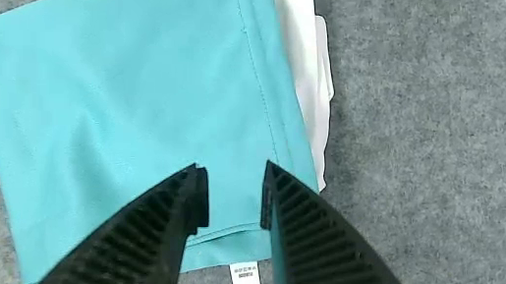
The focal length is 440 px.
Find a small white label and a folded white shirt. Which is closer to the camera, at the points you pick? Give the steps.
Small white label: at (243, 277), depth: about 22.2 cm
Folded white shirt: at (305, 36), depth: about 24.9 cm
Comparison: 22.2 < 24.9
Closer to the camera: small white label
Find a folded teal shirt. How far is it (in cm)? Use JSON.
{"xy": [114, 106], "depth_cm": 22.4}
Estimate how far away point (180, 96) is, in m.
0.224
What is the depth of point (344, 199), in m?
0.285
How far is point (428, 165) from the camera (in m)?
0.290
